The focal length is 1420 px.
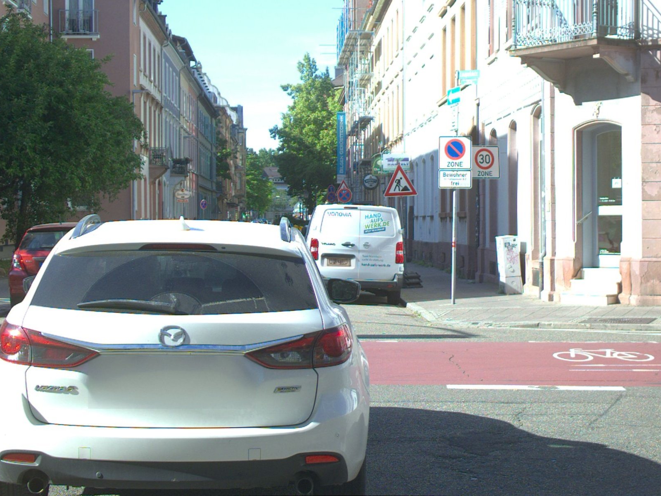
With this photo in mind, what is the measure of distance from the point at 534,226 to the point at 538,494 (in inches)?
804

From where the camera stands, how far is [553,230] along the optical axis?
26849mm

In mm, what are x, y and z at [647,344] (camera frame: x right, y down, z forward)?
(3680, 1111, 16405)

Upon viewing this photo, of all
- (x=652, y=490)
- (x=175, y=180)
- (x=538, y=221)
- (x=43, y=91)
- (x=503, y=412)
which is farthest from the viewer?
(x=175, y=180)

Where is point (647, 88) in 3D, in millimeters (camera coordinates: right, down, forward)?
(5122, -2555, 22841)

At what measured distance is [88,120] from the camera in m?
36.3

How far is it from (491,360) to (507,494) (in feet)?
21.2

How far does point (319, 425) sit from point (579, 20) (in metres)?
19.0

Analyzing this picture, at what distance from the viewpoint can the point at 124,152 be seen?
37.1 metres

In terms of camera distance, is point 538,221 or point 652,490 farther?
point 538,221

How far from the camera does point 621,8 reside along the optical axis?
27.4 metres

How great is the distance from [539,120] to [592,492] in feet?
66.0

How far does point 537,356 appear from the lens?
14.5 metres

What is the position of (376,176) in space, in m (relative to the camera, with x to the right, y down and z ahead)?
(2.18, -3.36, 67.05)

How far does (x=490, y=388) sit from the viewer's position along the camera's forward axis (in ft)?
39.6

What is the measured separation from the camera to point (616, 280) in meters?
23.7

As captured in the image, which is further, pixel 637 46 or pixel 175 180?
pixel 175 180

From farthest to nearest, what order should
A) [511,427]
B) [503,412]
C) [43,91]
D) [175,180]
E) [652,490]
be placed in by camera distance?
[175,180]
[43,91]
[503,412]
[511,427]
[652,490]

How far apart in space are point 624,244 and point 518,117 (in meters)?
5.16

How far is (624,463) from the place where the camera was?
8625mm

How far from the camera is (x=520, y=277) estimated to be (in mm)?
27468

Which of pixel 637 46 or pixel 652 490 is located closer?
pixel 652 490

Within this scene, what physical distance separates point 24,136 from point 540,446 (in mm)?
27715
